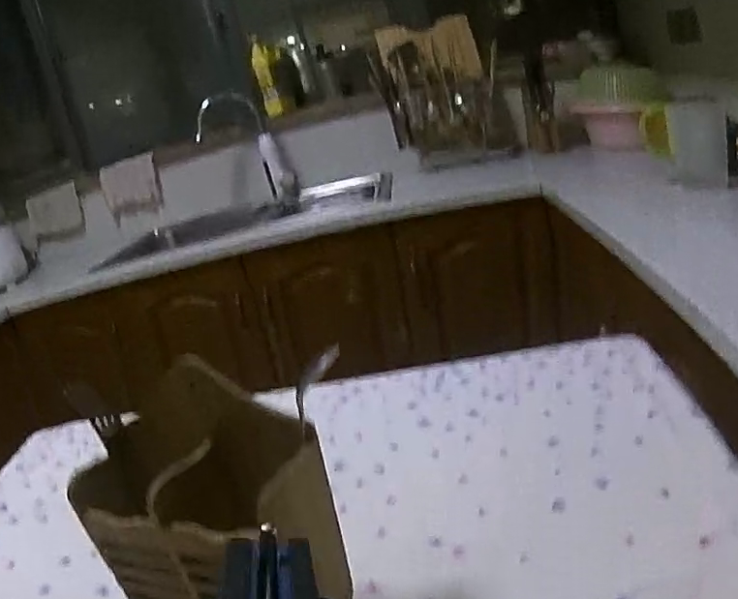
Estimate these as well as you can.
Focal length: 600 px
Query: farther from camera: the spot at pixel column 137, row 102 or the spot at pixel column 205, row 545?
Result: the spot at pixel column 137, row 102
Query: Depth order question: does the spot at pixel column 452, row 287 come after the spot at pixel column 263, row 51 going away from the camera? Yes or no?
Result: no
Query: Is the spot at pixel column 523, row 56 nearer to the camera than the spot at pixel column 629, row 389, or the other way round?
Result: the spot at pixel column 629, row 389
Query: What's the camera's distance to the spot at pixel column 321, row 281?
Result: 1.38 meters
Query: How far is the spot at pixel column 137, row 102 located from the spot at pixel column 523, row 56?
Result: 1.30 meters
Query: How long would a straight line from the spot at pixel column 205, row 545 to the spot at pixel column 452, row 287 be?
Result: 1.13 meters
